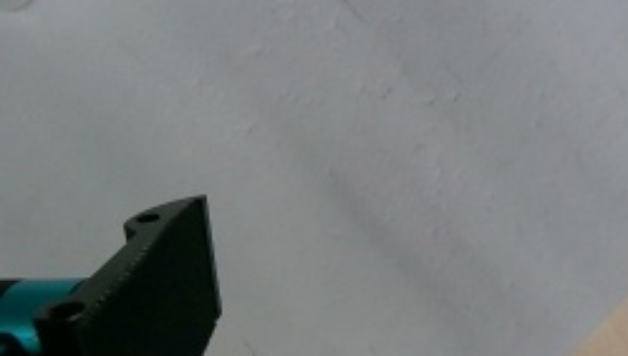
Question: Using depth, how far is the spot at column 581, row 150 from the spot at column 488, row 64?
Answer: 57 millimetres

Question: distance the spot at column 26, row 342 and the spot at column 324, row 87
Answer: 183 millimetres

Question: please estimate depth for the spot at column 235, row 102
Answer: 244 millimetres

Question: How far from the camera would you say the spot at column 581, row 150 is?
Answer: 237 millimetres

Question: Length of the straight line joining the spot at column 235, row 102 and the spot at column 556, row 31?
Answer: 145 millimetres

